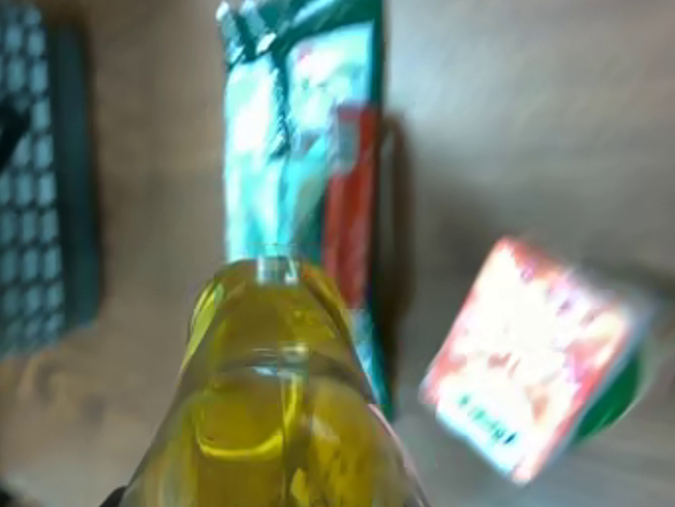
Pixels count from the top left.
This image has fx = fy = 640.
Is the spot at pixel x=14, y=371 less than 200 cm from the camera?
yep
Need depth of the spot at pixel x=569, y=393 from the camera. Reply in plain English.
Looking through the camera, the spot at pixel x=569, y=393 is about 22.2 cm away.
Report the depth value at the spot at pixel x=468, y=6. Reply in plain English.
The camera is separated from the spot at pixel x=468, y=6 by 36.1 cm.
